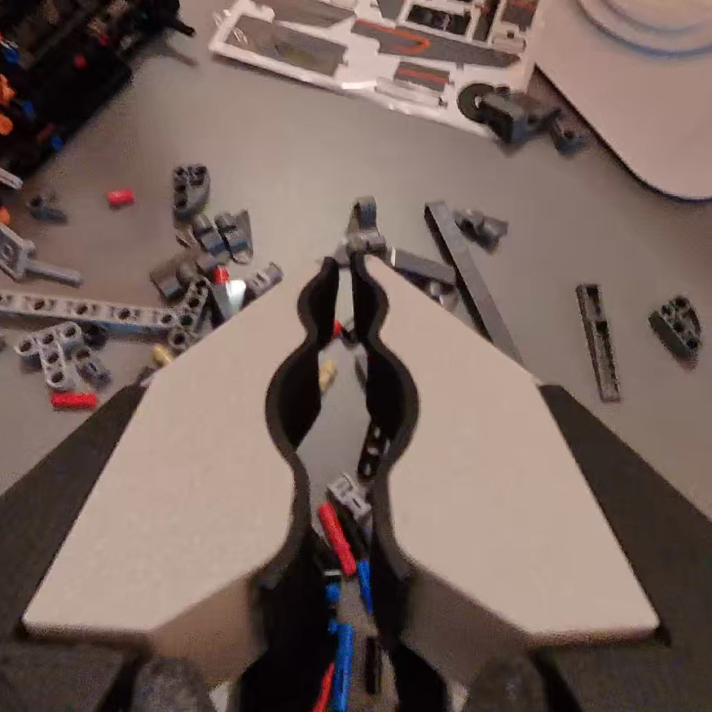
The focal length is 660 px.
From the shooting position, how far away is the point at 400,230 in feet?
0.908

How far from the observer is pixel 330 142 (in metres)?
0.292

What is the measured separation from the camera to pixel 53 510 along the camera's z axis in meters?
0.076

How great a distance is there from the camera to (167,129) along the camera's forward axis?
0.289 m

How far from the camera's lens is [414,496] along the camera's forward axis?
0.079 m

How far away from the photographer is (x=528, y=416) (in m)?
0.090

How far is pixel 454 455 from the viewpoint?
84 millimetres

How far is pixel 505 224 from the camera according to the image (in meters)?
0.276

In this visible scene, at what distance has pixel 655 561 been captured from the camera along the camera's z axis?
72 millimetres
